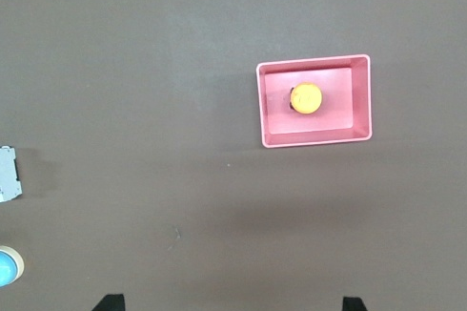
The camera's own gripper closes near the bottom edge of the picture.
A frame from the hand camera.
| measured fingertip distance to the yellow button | 34.0 centimetres |
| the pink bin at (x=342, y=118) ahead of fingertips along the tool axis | 39.7 centimetres |
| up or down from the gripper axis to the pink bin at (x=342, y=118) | up |
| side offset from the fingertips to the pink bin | 13.5 centimetres to the right |
